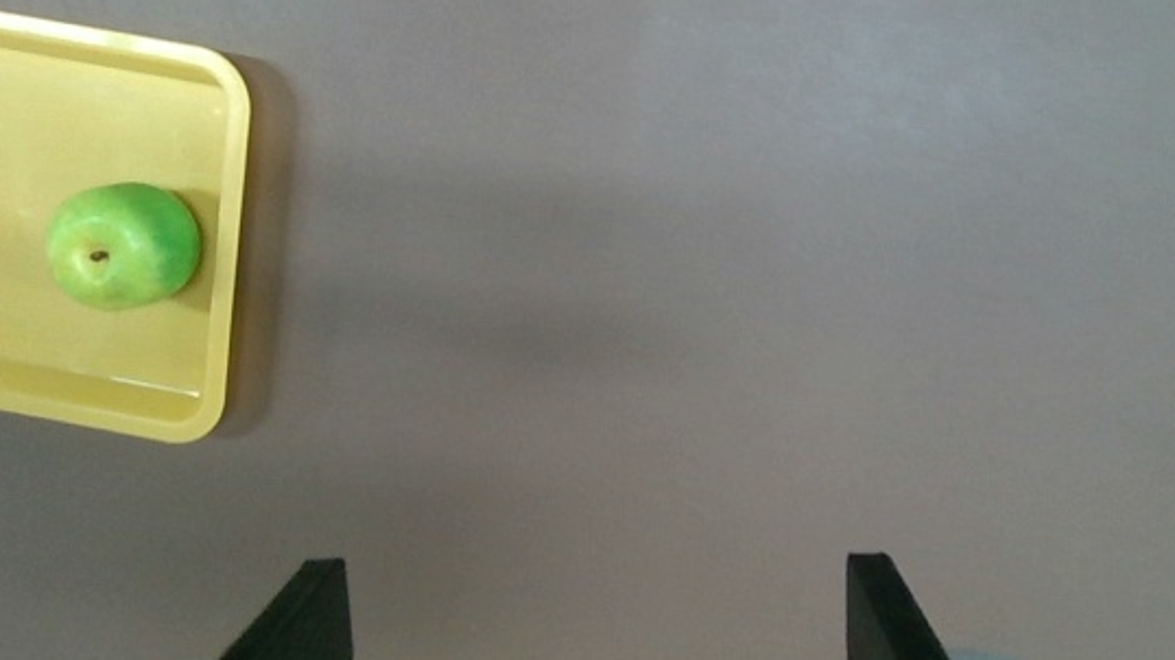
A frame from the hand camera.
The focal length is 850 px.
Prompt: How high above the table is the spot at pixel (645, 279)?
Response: Its height is 0.0 cm.

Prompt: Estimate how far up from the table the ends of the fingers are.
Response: The tips are 39.0 cm up.

